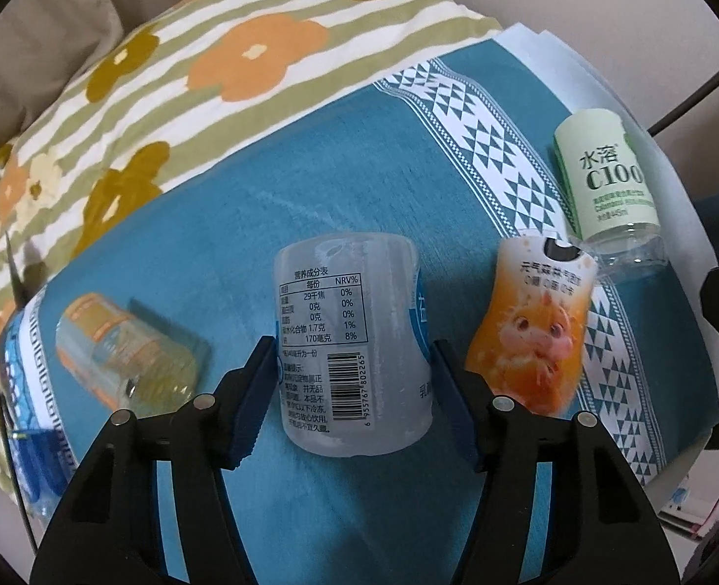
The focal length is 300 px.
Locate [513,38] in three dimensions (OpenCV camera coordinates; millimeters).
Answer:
(156, -246, 191)

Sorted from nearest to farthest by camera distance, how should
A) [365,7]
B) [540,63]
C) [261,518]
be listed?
[261,518] → [540,63] → [365,7]

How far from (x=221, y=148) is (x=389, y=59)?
1.019ft

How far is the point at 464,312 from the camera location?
16.3 centimetres

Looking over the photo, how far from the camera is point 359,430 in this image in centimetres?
8.7

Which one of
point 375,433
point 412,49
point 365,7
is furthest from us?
point 365,7

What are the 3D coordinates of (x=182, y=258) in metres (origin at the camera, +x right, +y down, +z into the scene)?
(-0.115, -0.020, 0.173)

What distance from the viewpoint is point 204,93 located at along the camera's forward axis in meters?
0.41

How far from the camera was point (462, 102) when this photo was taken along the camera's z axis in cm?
18.6

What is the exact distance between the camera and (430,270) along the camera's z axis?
168 mm

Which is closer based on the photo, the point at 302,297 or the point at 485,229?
the point at 302,297

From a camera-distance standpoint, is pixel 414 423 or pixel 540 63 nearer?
pixel 414 423

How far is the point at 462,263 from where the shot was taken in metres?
0.17

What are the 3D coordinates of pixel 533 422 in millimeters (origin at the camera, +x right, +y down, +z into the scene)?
(46, 36, 66)

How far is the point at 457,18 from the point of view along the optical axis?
371 millimetres

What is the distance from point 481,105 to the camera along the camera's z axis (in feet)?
0.61

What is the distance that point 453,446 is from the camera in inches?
5.95

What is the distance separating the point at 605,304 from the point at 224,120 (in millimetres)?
541

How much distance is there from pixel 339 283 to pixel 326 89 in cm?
44.0

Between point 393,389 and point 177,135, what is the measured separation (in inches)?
21.01

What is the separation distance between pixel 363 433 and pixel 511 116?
234 millimetres

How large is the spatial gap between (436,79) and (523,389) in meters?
0.23

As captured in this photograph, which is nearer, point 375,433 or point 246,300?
point 375,433
